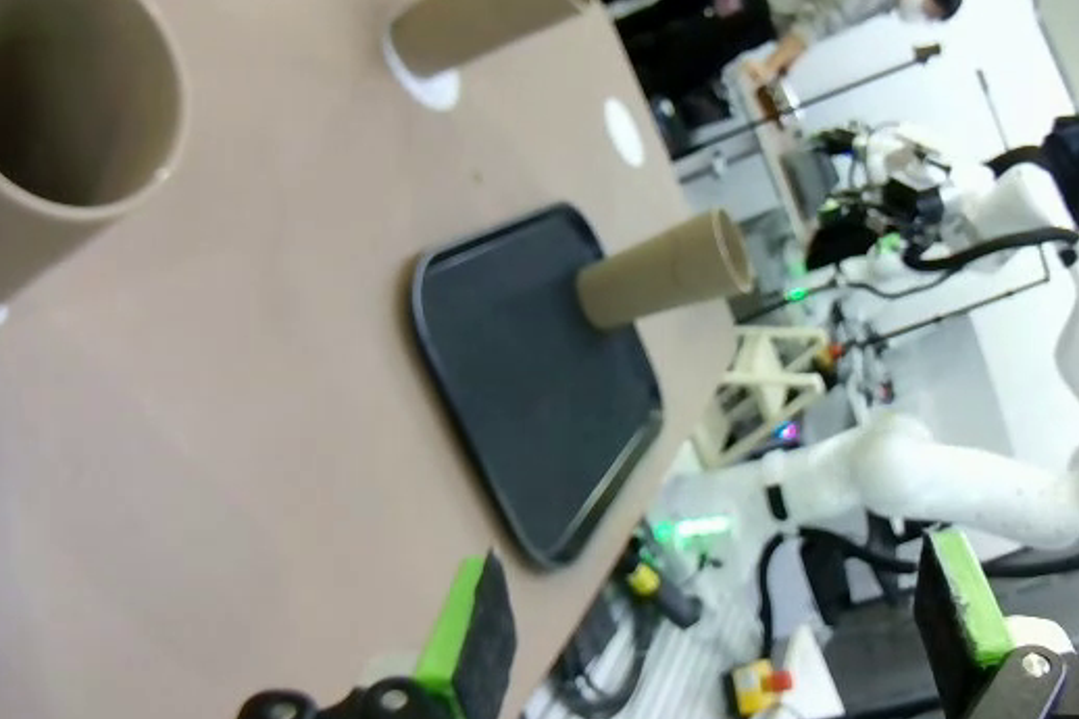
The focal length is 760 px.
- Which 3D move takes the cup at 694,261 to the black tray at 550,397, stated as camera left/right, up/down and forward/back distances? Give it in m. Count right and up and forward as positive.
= [-0.126, -0.118, -0.052]
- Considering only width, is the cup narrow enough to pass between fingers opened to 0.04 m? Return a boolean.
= false
